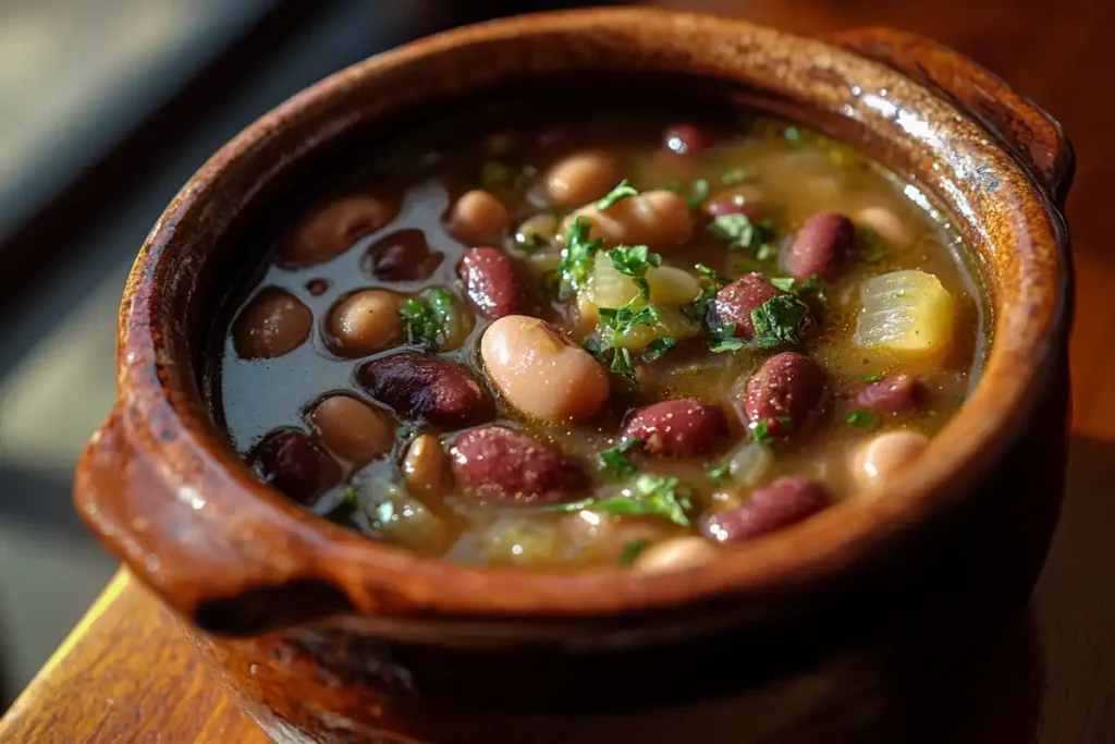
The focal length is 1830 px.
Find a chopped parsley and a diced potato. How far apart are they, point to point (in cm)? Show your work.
Chopped parsley: at (641, 500), depth ~ 22.9 cm
Diced potato: at (906, 315), depth ~ 24.8 cm
Difference across the image ~ 4.4 cm
Depth difference = 24.8 - 22.9 = 1.9 cm
Distance = sqrt(difference across the image**2 + depth difference**2) = sqrt(4.4**2 + 1.9**2) = 4.8 cm
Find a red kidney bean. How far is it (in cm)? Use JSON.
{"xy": [514, 466], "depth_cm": 22.9}
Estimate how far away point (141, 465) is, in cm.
20.9
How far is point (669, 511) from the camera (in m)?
0.23
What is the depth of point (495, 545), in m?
0.23
